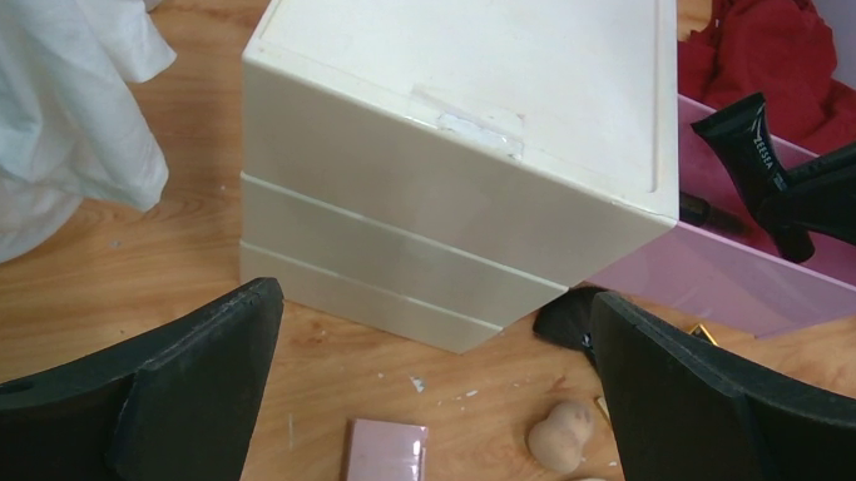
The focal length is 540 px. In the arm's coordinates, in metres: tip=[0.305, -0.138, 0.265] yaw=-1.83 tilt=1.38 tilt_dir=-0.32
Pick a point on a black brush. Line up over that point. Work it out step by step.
Black brush: at (562, 322)
Going straight down, the gripper lands at: (324, 429)
Offset right in the picture ≈ 0.181 m
Offset up in the picture ≈ 0.093 m
Picture right, in the arm's axes = (cos(yaw), sin(yaw)) = (cos(-1.83), sin(-1.83)) = (-0.256, -0.967)
Picture up, in the arm's axes = (-sin(yaw), cos(yaw)) = (0.967, -0.256)
Move = offset right × picture right + offset up × picture up = 0.181 × (-0.256, -0.967) + 0.093 × (0.967, -0.256) = (0.044, -0.199) m
New position = tip + move = (0.305, -0.138) + (0.044, -0.199) = (0.349, -0.337) m
Length of the move = √(0.044² + (-0.199)²) = 0.204 m
Lined up already (within 0.02 m)? 0.204 ≥ 0.02, so no
